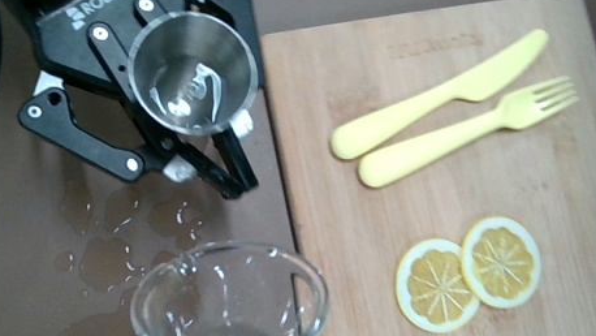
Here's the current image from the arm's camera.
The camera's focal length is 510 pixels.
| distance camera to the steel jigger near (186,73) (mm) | 204 |
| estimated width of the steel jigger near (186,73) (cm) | 5 |
